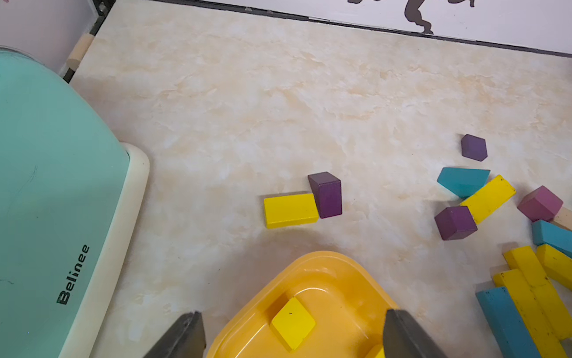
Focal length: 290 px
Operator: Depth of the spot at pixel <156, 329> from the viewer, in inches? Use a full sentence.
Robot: From the viewpoint of this photo, the spot at pixel <156, 329> is 11.2 in away.
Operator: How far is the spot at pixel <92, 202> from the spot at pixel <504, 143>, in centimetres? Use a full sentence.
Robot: Between the spot at pixel <92, 202> and the spot at pixel <504, 143>, the distance is 54.9 cm.
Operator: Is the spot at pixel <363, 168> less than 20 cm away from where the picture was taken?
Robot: nope
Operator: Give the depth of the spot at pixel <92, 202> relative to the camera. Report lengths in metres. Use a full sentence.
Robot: The spot at pixel <92, 202> lies at roughly 0.257 m from the camera.
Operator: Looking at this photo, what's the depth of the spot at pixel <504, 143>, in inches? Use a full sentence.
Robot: The z-distance from the camera to the spot at pixel <504, 143> is 17.8 in.
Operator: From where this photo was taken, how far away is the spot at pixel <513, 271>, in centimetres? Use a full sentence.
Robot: Looking through the camera, the spot at pixel <513, 271> is about 33.8 cm away.
